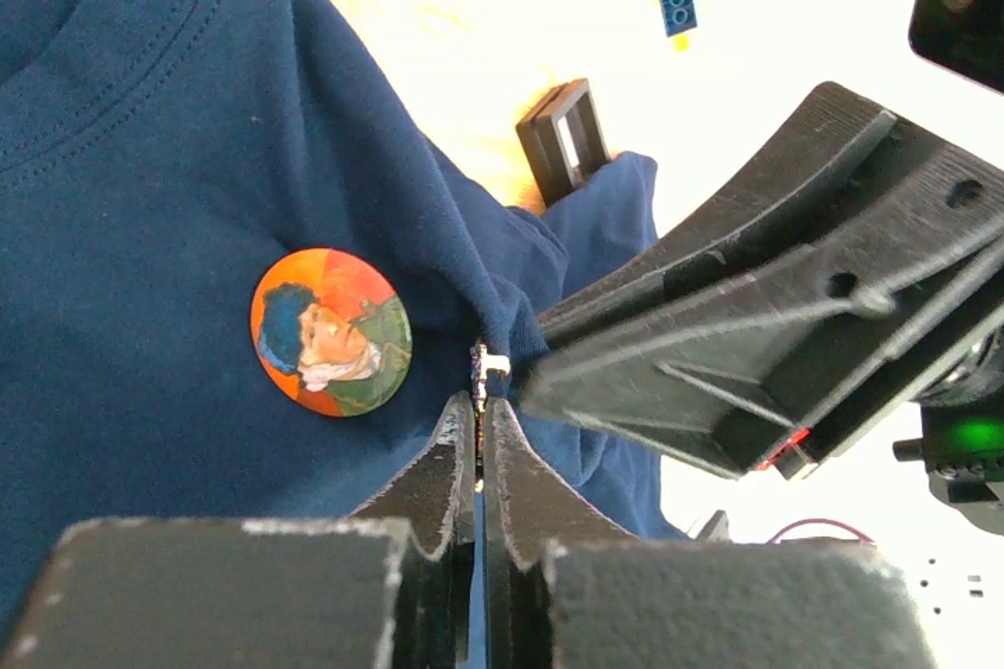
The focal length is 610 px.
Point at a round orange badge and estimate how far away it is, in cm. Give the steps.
Location: (329, 324)
Opposite edges: (269, 270), (393, 394)
Size in the image = √((393 − 269)² + (394 − 270)²) = 175 px
Real size ≈ 5.1 cm
Depth = focal length × real size / size in the image = 610 × 5.1 / 175 = 17.8 cm
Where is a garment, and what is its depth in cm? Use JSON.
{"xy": [141, 142], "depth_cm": 16.0}
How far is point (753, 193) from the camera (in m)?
0.164
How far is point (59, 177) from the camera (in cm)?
14.7
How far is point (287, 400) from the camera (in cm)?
17.6
